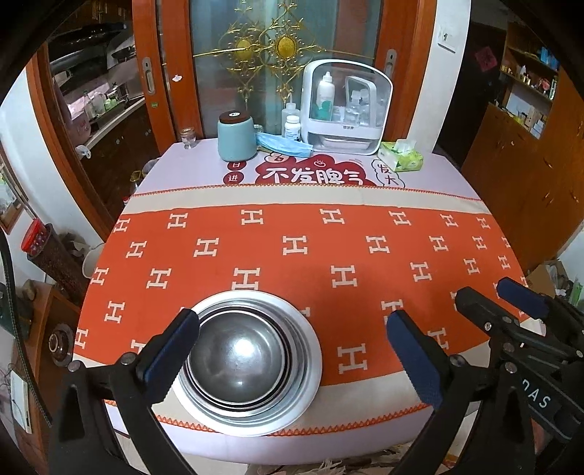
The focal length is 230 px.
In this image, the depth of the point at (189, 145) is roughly 67.8 cm.
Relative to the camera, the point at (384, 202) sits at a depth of 52.9 cm.
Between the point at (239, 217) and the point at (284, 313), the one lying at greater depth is the point at (239, 217).
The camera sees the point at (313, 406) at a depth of 26.3 cm.
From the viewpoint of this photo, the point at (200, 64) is 51.6 cm away.
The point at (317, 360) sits 29.0 cm from the camera.
